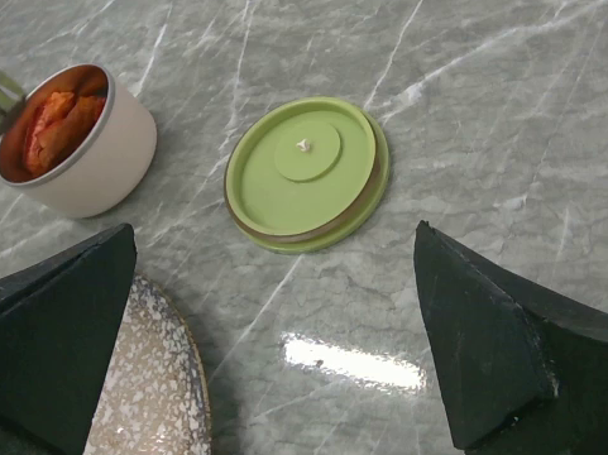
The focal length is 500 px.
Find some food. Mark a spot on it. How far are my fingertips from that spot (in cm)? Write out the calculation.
Where the fingertips would meet: at (271, 237), depth ≈ 14.9 cm
Food: at (67, 115), depth ≈ 41.4 cm
Ahead = object depth - fingertip depth = 41.4 - 14.9 = 26.5 cm
Right of the fingertips ≈ -18.0 cm
Down from the fingertips ≈ -6.9 cm
Straight-line distance = √(ahead² + right² + down²) = √(26.5² + (-18.0)² + (-6.9)²) = 32.8 cm
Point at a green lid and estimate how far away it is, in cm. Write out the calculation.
Pixel: (309, 168)
Opposite edges: (231, 212), (383, 136)
Size in the image = √((383 - 231)² + (212 - 136)²) = 170 px
Physical size ≈ 10.8 cm
Distance = focal length × physical size / size in the image = 500 × 10.8 / 170 = 31.8 cm
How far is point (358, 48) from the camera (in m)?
0.375
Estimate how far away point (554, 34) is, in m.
0.310
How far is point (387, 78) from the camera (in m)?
0.349
